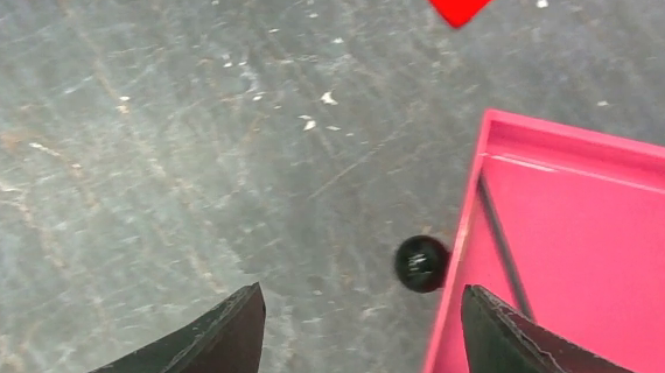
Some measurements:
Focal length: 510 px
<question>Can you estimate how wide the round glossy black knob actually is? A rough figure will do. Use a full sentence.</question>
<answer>A grasp on the round glossy black knob requires a jaw opening of about 3 centimeters.</answer>
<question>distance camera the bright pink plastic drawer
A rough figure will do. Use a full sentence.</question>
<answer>The camera depth at the bright pink plastic drawer is 28 centimeters.</answer>
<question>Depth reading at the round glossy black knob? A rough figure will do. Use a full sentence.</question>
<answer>The z-distance from the camera to the round glossy black knob is 26 centimeters.</answer>
